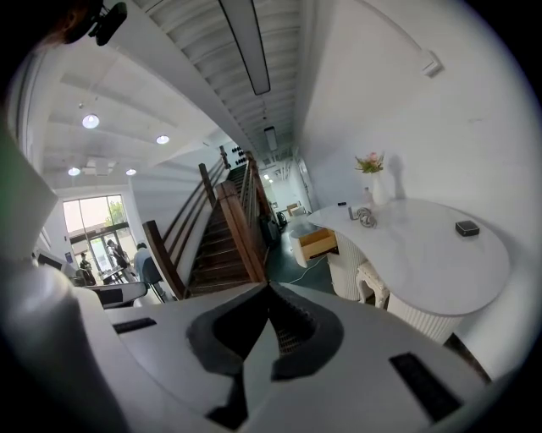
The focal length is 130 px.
Q: what depth is point <183, 239> at
(in metres)
A: About 2.02 metres.
Q: Distance of point <217, 211> from camera < 2 metres?
A: nope
Q: From this vantage point, how far off is point <337, 163>, in metres?
A: Its depth is about 1.35 metres.
Q: What's the distance to point <284, 141> from the camera position, in metres?
A: It's roughly 3.28 metres from the lens.
Q: is point <225, 260> closer than 1 metre to the camera
A: nope
Q: distance from point <217, 211> to point <183, 239>, in metres?
A: Estimated: 1.18 metres.
Q: camera distance: point <231, 237> less than point <285, 153>?
A: yep
